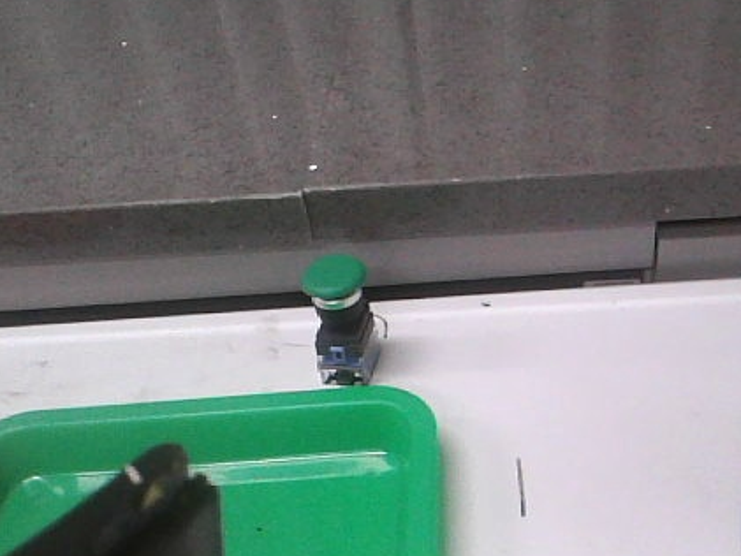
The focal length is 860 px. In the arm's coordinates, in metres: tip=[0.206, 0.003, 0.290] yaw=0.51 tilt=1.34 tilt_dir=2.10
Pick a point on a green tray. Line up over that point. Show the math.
Green tray: pixel (326, 475)
Where the gripper would land: below the picture
Error right in the picture ≈ -0.106 m
Error up in the picture ≈ 0.247 m
Picture right, in the arm's axes = (cos(yaw), sin(yaw)) = (cos(0.51), sin(0.51)) = (0.873, 0.488)
Picture up, in the arm's axes = (-sin(yaw), cos(yaw)) = (-0.488, 0.873)
Move = error right × picture right + error up × picture up = -0.106 × (0.873, 0.488) + 0.247 × (-0.488, 0.873) = (-0.213, 0.164) m
New position = tip + move = (0.206, 0.003) + (-0.213, 0.164) = (-0.007, 0.167) m
Length of the move = √((-0.213)² + 0.164²) = 0.269 m
Lined up to begin with (within 0.02 m)? 0.269 ≥ 0.02, so no
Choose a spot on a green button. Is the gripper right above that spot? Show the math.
Green button: pixel (337, 275)
Where the gripper would land: below the picture
Error right in the picture ≈ -0.096 m
Error up in the picture ≈ 0.331 m
Picture right, in the arm's axes = (cos(yaw), sin(yaw)) = (cos(0.51), sin(0.51)) = (0.873, 0.488)
Picture up, in the arm's axes = (-sin(yaw), cos(yaw)) = (-0.488, 0.873)
Move = error right × picture right + error up × picture up = -0.096 × (0.873, 0.488) + 0.331 × (-0.488, 0.873) = (-0.245, 0.242) m
New position = tip + move = (0.206, 0.003) + (-0.245, 0.242) = (-0.039, 0.245) m
Length of the move = √((-0.245)² + 0.242²) = 0.344 m
Lined up (within 0.02 m)? 0.344 ≥ 0.02, so no
